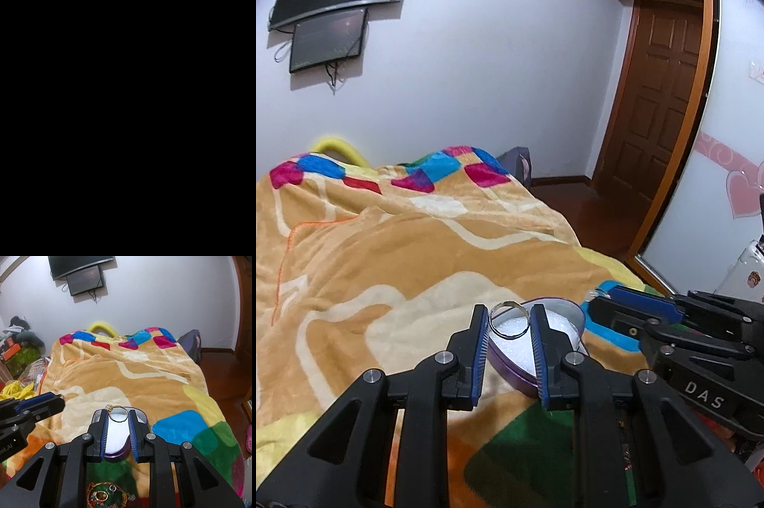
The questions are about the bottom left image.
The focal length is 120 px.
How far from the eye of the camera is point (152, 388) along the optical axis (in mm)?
278

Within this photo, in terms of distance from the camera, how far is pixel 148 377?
1.002ft

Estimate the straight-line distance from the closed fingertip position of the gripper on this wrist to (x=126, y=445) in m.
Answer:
0.06

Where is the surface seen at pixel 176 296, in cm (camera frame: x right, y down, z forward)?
(59.9, -96.0, 101.5)

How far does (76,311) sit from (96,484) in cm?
153.4

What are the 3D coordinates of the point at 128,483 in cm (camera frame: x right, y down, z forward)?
(0.7, 14.2, 12.4)

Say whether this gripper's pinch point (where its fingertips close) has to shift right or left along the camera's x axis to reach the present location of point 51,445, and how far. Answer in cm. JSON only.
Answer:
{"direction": "left", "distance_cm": 3.8}

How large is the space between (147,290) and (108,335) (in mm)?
717

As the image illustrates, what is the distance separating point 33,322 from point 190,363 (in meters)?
1.90

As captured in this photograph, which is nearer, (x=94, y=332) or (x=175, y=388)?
(x=175, y=388)

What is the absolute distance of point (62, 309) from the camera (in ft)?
3.69

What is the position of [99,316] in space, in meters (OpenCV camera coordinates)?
(-0.291, -0.760, 1.222)

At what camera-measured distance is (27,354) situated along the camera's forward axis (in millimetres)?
1204

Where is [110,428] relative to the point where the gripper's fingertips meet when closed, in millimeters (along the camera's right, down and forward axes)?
(-16, 39, 61)

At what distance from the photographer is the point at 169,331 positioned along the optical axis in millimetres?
1309

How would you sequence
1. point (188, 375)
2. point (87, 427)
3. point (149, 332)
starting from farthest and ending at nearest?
point (149, 332), point (188, 375), point (87, 427)

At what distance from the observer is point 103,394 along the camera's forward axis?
0.28 meters

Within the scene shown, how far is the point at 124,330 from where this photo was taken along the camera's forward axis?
52.73 inches

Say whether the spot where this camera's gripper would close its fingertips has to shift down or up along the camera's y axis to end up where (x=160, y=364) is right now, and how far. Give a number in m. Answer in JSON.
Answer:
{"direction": "up", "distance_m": 0.113}

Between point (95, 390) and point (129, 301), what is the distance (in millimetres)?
1221

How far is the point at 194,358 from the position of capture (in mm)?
1154

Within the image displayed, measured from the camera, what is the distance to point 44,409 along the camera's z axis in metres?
0.10

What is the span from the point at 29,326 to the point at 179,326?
81.54 inches

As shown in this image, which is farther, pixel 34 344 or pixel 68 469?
pixel 34 344

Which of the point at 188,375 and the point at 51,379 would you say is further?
the point at 51,379

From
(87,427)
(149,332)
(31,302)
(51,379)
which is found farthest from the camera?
(31,302)

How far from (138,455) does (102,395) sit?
228mm
